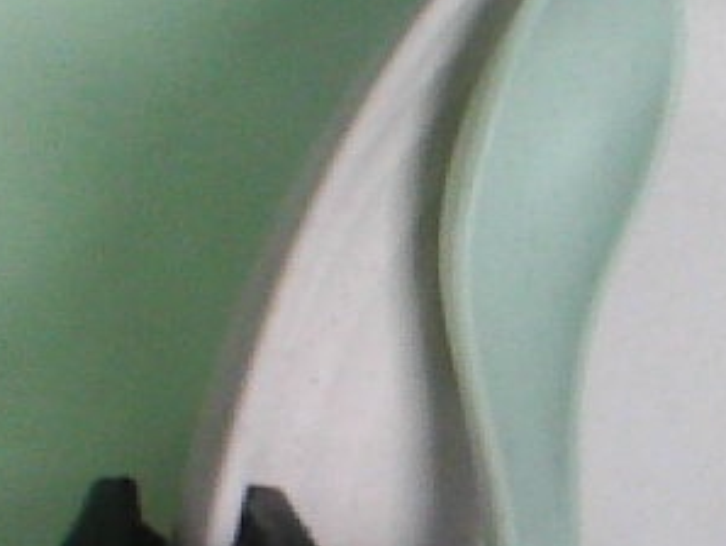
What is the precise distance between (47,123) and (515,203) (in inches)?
3.36

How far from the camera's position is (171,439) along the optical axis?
208 mm

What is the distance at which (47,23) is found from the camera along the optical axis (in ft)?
0.67

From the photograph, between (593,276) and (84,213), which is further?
(84,213)

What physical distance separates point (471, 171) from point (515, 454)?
0.04m

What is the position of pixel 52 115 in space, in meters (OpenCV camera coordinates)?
(-0.054, -0.027, 0.203)

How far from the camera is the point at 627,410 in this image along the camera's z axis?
0.19 m

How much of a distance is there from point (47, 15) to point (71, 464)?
7.8cm

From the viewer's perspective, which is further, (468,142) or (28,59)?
(28,59)

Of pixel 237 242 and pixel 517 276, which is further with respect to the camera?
pixel 237 242

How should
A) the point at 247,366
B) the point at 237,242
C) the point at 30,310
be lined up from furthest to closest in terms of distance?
the point at 237,242, the point at 30,310, the point at 247,366

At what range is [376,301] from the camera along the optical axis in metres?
0.15

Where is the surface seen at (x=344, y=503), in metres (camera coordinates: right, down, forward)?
(-0.002, 0.028, 0.147)

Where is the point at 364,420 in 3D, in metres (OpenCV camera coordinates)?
(0.000, 0.018, 0.150)

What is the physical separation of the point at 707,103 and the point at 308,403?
3.63 inches

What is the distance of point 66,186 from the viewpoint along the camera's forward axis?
0.664ft

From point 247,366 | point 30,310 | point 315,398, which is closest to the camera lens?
point 247,366

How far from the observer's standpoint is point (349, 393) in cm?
14.8

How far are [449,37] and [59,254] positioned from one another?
0.271ft

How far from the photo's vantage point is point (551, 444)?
0.17m

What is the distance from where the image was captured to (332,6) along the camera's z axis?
249 mm

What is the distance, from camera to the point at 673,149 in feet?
0.64

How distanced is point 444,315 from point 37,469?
0.08 meters
